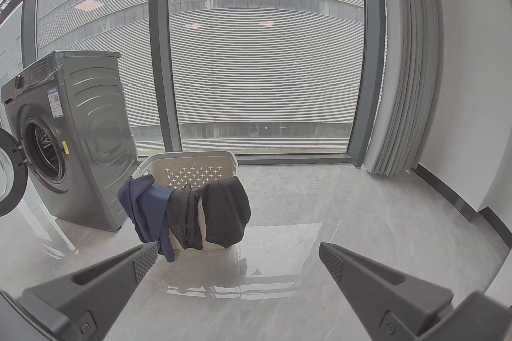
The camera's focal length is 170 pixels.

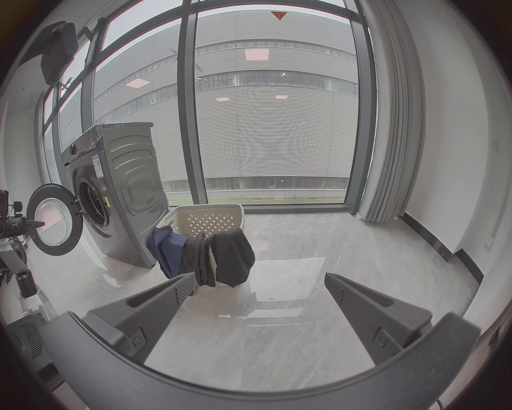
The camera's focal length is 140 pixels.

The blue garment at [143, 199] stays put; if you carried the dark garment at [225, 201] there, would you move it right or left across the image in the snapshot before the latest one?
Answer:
left
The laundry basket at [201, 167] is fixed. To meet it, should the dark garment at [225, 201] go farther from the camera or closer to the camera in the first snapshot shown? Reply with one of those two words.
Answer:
farther
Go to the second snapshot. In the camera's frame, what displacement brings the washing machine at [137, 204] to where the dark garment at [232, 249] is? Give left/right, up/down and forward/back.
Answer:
57.8cm right / 16.2cm down / 15.3cm back
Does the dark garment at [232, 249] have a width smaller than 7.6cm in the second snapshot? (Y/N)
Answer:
N
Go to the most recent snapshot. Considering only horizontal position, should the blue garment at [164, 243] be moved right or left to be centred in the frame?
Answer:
right
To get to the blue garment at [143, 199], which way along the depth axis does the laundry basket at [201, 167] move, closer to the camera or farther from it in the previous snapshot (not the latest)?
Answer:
closer
